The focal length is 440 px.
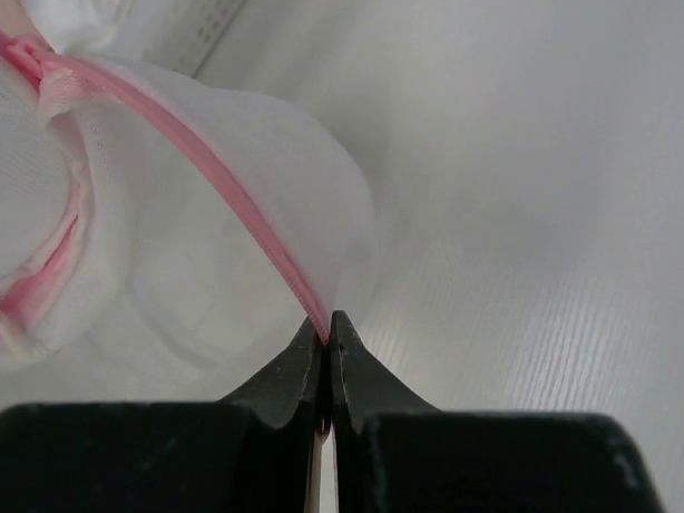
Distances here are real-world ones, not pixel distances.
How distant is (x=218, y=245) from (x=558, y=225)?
0.201m

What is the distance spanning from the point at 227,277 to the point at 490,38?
0.731ft

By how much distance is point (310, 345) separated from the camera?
110 mm

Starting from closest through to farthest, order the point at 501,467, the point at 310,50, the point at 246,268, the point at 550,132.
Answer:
the point at 501,467
the point at 246,268
the point at 550,132
the point at 310,50

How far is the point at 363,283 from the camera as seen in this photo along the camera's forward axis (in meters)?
0.295

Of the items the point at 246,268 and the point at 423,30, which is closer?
the point at 246,268

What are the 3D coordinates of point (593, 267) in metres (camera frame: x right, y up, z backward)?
(0.152, -0.006, -0.263)

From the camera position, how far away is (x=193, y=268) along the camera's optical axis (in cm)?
22.3

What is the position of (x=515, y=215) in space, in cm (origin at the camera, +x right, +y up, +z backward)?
(10.9, 2.5, -27.4)

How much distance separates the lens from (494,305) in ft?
0.904

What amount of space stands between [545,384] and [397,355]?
0.092m

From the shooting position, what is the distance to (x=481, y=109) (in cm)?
28.0

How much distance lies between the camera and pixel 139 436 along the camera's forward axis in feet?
0.105

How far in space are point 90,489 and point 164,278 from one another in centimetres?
21.1

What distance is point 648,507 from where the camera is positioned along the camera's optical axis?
0.030m

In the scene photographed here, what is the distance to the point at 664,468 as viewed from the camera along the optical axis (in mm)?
252

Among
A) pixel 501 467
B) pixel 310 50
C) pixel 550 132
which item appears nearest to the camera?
pixel 501 467

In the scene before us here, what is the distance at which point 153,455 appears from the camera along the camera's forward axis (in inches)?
1.23

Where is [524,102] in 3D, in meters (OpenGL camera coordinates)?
(0.114, 0.097, -0.274)

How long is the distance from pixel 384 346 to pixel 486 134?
152 millimetres

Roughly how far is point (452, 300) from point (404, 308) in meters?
0.031

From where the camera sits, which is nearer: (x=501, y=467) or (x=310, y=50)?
(x=501, y=467)
